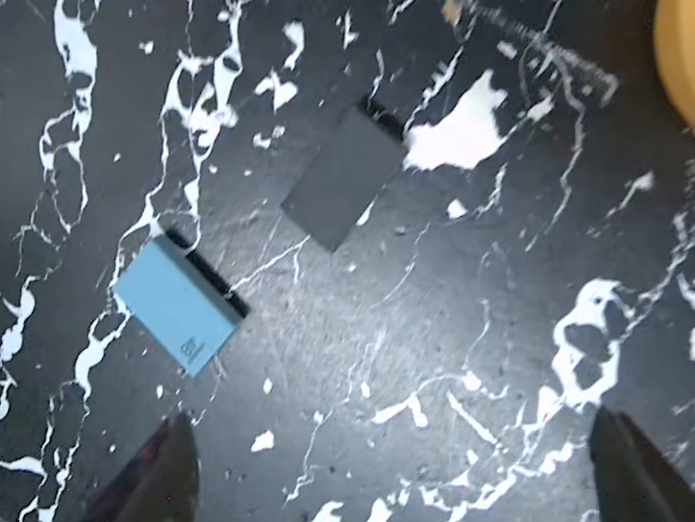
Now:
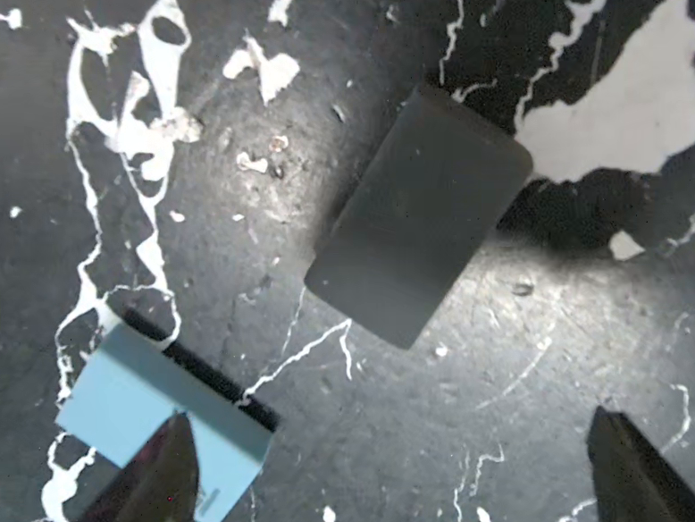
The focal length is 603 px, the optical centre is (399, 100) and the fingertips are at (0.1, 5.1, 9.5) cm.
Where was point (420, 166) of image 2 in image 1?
[350, 146]
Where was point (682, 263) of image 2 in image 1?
[484, 222]
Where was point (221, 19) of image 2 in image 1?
[260, 61]
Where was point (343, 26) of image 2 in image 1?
[322, 73]
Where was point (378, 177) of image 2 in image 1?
[327, 154]
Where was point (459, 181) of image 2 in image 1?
[369, 156]
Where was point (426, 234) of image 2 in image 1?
[349, 184]
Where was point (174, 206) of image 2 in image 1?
[212, 162]
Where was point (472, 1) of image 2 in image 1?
[387, 68]
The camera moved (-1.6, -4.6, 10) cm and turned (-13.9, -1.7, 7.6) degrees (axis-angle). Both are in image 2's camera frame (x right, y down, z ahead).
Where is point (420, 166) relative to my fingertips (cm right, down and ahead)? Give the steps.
Match in image 1: (350, 146)
Lens distortion: small
Corrected for the turn = (350, 146) rotated by (13.9, 1.7, -7.6) degrees = (364, 4)
Parallax in y = 4 - 166 = -162 px
Pixels from centre = 4 - 100 = -96 px
Depth = (focal length * move down - pixels from centre * move ahead) / parallax = (603 * (-4.6) - (-96) * 10) / (-162) = (-2773.8 - (-960)) / (-162) = -1813.8 / (-162) = 11.2 cm
Right of the camera = (x - centre x) * depth / focal length = (420 - 399) * 11.2 / 603 = 0.4 cm
Down from the camera = (y - centre y) * depth / focal length = (166 - 100) * 11.2 / 603 = 1.2 cm
From the fingertips = (right, down, depth) - fingertips = (0.4, 1.2, 11.2) - (0.1, 5.1, 9.5) = (0.3, -3.9, 1.7) cm
Between the fingers? no
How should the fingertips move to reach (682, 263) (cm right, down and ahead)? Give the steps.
Match in image 1: (484, 222)
Lens distortion: small
Corrected for the turn = (484, 222) rotated by (13.9, 1.7, -7.6) degrees = (506, 61)
Parallax in y = 61 - 263 = -202 px
Pixels from centre = 61 - 100 = -39 px
Depth = (focal length * move down - pixels from centre * move ahead) / parallax = (603 * (-4.6) - (-39) * 10) / (-202) = (-2773.8 - (-390)) / (-202) = -2383.8 / (-202) = 11.8 cm
Right of the camera: about 5.6 cm
Down from the camera: about 3.0 cm
From the fingertips = (right, down, depth) - fingertips = (5.6, 3.0, 11.8) - (0.1, 5.1, 9.5) = (5.5, -2.1, 2.3) cm
Between the fingers? no
